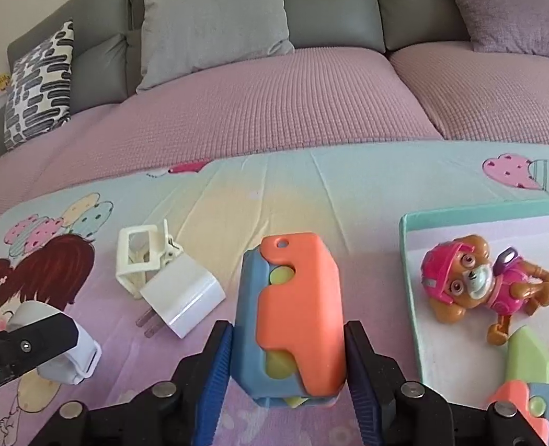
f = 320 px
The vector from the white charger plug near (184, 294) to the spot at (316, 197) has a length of 0.130 metres.
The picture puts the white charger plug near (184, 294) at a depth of 0.187 metres.
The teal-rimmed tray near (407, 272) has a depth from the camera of 0.153 metres.
